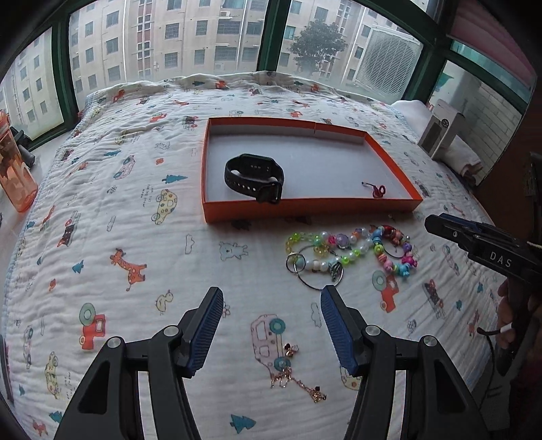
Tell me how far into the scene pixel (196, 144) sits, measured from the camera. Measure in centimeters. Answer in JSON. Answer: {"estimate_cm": 27.9}
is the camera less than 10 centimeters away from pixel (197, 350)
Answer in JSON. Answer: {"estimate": true}
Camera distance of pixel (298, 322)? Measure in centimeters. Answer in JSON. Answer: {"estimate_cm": 16.0}
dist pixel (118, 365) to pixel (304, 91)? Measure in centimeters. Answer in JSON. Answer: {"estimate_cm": 65.3}
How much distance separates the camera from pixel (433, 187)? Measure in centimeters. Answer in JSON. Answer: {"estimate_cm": 34.0}
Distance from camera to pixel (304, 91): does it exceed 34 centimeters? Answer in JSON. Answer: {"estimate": true}
